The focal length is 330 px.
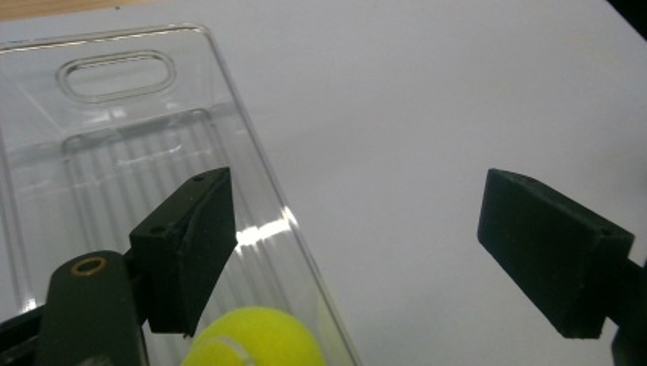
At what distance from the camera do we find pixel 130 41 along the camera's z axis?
0.177 m

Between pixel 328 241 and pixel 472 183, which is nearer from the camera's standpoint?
pixel 328 241

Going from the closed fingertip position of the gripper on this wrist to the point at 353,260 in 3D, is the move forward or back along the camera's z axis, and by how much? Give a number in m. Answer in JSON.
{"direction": "forward", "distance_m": 0.115}

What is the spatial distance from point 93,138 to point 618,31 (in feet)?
1.959

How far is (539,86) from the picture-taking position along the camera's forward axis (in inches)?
13.80

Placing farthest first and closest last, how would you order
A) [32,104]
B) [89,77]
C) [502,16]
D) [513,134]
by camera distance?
[502,16] → [513,134] → [89,77] → [32,104]

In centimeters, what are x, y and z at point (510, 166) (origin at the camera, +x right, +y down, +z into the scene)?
(16.8, -1.5, 29.6)

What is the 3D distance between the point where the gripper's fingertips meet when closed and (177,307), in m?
0.063

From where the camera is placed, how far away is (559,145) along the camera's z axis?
322 mm

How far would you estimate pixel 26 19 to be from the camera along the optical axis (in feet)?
0.798

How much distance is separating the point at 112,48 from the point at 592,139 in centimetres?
42.4

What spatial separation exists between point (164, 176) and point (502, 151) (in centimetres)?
28.3

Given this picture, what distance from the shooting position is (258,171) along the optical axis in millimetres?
238

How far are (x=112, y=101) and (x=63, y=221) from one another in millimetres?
82

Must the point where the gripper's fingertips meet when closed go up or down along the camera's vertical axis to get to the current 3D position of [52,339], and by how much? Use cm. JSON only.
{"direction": "down", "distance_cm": 2.1}

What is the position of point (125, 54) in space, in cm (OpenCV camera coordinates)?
(-11.0, -7.2, 18.2)

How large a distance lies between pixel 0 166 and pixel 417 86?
1.028 ft

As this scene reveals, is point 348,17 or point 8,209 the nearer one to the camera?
point 8,209

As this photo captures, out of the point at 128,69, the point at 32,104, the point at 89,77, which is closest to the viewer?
the point at 32,104

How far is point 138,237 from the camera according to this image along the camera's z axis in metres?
0.066

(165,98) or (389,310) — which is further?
(165,98)

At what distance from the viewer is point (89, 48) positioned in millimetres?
170

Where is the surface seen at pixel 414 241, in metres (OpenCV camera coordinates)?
(0.066, 0.043, 0.243)

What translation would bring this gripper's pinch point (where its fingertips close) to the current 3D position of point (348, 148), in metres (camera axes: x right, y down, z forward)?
(0.010, -0.029, 0.151)

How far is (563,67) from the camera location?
0.373m

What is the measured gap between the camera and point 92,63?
0.178 m

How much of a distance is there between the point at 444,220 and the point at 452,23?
0.747 ft
